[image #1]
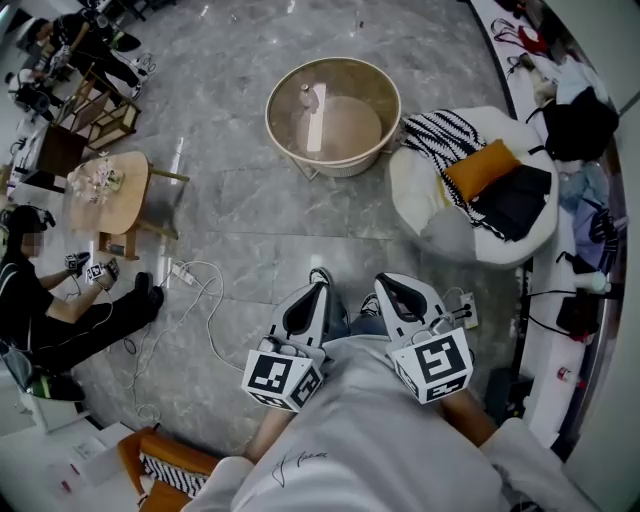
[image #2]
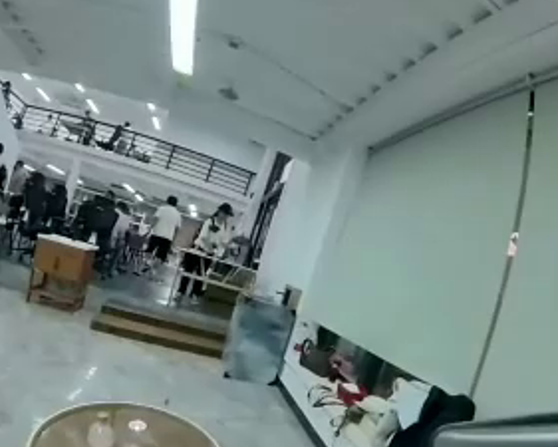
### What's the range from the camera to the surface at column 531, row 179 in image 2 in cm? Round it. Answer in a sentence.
From the look of it, the surface at column 531, row 179 in image 2 is 125 centimetres from the camera.

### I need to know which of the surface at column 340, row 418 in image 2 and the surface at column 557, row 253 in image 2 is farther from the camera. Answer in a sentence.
Between the surface at column 340, row 418 in image 2 and the surface at column 557, row 253 in image 2, the greater distance from the camera belongs to the surface at column 340, row 418 in image 2.

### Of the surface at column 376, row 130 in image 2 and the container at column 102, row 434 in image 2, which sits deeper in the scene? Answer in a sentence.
Ranking the surface at column 376, row 130 in image 2 and the container at column 102, row 434 in image 2 by depth, the farther comes out as the surface at column 376, row 130 in image 2.

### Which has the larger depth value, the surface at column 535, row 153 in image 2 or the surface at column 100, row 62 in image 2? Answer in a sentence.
Of the surface at column 535, row 153 in image 2 and the surface at column 100, row 62 in image 2, the more remote from the camera is the surface at column 100, row 62 in image 2.

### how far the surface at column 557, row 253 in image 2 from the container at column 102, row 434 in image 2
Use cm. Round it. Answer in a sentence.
The surface at column 557, row 253 in image 2 and the container at column 102, row 434 in image 2 sit about 182 centimetres from each other.

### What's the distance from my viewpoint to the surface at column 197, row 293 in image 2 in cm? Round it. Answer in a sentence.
From where the picture was taken, the surface at column 197, row 293 in image 2 is about 450 centimetres away.

